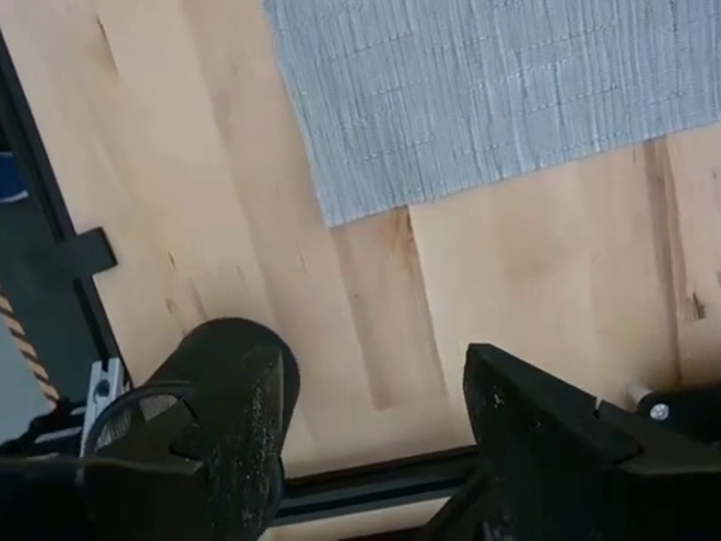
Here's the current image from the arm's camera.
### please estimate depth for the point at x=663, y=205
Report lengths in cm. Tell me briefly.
The range from the camera to the point at x=663, y=205 is 27cm.

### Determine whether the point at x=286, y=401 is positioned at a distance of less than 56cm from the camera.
Yes.

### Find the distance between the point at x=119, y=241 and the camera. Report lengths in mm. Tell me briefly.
Along the camera's viewing axis, the point at x=119, y=241 is 275mm out.

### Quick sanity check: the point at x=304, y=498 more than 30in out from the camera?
No.

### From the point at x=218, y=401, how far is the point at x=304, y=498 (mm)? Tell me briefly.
Going straight from the point at x=218, y=401 to the point at x=304, y=498 covers 262mm.

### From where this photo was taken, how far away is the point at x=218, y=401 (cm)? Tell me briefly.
From the viewpoint of this photo, the point at x=218, y=401 is 7cm away.

